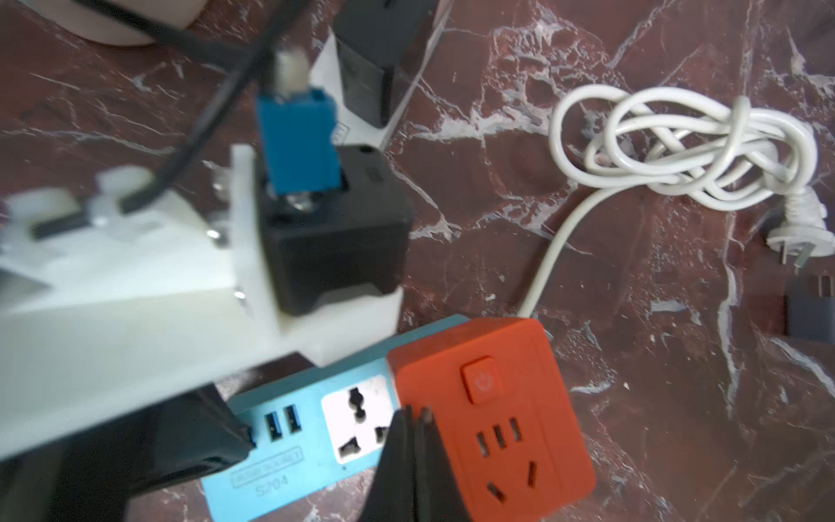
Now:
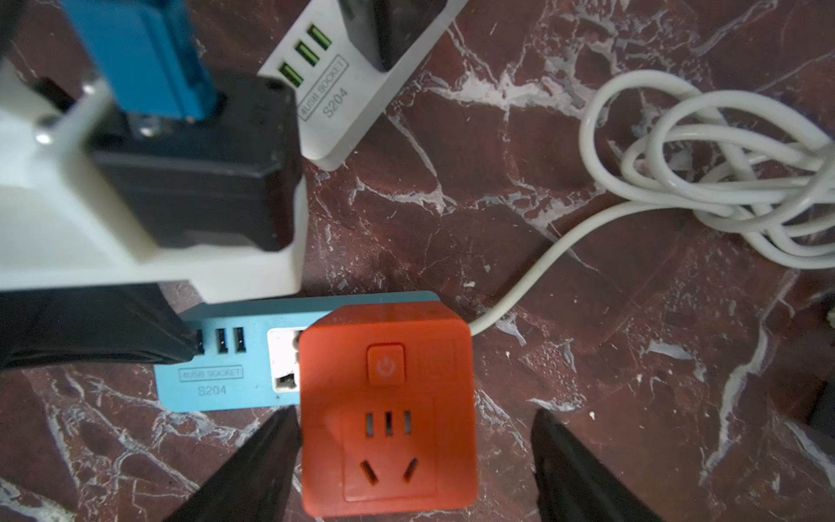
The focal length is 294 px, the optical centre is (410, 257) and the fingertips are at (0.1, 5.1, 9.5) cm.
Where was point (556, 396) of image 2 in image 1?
[592, 378]
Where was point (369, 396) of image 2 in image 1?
[474, 416]
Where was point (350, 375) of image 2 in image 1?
[452, 402]
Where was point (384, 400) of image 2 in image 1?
[489, 415]
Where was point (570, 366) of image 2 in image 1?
[595, 346]
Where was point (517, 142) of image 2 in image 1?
[497, 163]
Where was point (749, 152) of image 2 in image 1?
[674, 130]
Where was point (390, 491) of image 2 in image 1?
[520, 503]
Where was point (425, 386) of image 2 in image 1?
[521, 389]
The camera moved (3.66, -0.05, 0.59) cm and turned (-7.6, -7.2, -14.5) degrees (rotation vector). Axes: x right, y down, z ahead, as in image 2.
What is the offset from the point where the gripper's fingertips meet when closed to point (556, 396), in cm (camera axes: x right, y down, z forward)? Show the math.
Match in image 1: (592, 378)
Lens distortion: small, but non-square pixels can throw off triangulation
Depth ≈ 20.2 cm
Right of the camera ≈ 10.0 cm
Down from the camera ≈ 8.9 cm
From the fingertips = (right, down, depth) − fingertips = (10.0, 8.9, 20.2) − (0.1, 5.1, 9.5) = (9.9, 3.8, 10.7) cm
If I closed now, would that point be between the fingertips? no
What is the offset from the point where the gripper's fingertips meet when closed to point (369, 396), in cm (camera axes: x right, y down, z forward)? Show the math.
Match in image 1: (474, 416)
Lens distortion: small
With the camera's turn undone = (474, 416) rotated by (7.6, 7.2, 14.5) degrees = (472, 387)
Parallax in x = 472 − 369 = 103 px
Pixels from centre = 472 − 410 = 62 px
Depth = (focal length × move right − pixels from centre × move ahead) ÷ parallax = (294 × 3.66 − 62 × 0.59) ÷ 103 = (1076.04 − 36.58) ÷ 103 = 1039.46 ÷ 103 = 10.1 cm
Right of the camera ≈ -1.4 cm
Down from the camera ≈ 4.5 cm
From the fingertips = (right, down, depth) − fingertips = (-1.4, 4.5, 10.1) − (0.1, 5.1, 9.5) = (-1.5, -0.6, 0.6) cm
If I closed now, would that point be between the fingertips? maybe
